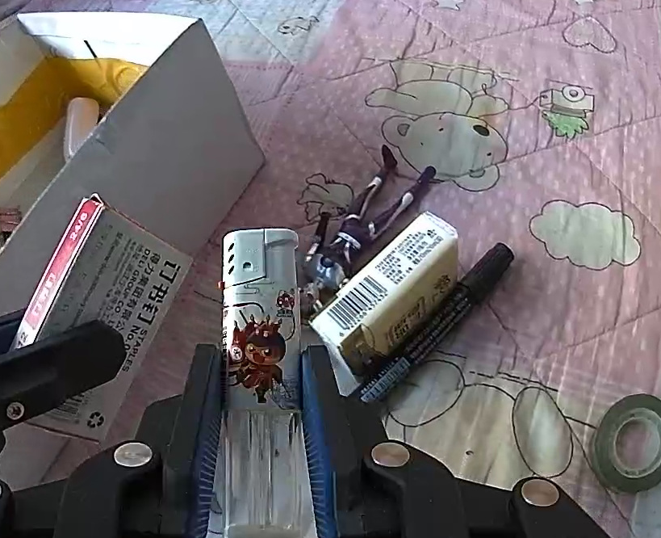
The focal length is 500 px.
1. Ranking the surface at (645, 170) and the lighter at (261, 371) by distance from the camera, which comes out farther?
the surface at (645, 170)
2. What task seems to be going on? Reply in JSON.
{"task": "gripping a lighter", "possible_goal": "picking it up or moving it"}
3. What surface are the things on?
A pink quilted cloth with cartoon prints
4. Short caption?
Gripper holding a lighter among small items
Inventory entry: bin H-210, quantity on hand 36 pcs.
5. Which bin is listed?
The listed bin is H-210.
